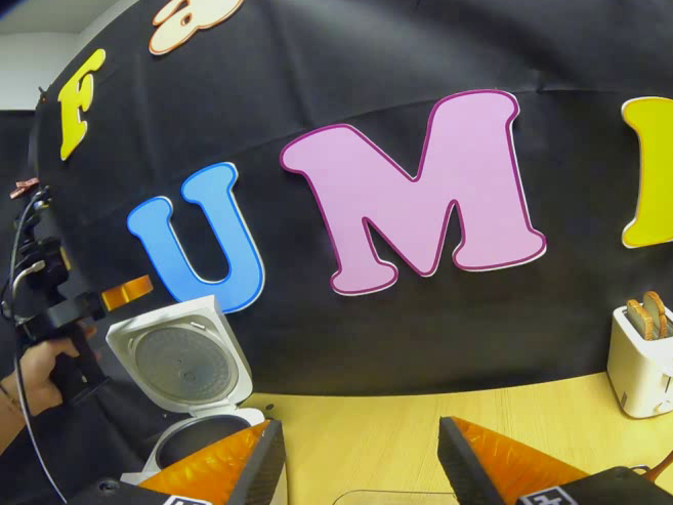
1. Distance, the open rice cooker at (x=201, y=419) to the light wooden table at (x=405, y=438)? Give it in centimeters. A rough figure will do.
42 centimeters.
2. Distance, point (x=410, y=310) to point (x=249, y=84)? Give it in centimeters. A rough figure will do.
52 centimeters.
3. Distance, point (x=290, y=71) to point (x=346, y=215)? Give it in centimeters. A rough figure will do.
28 centimeters.
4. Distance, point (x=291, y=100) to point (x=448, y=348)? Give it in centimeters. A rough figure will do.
58 centimeters.
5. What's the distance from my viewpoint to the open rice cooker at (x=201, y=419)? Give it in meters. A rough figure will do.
0.53 meters.
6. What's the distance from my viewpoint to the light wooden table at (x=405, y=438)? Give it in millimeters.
560 millimeters.
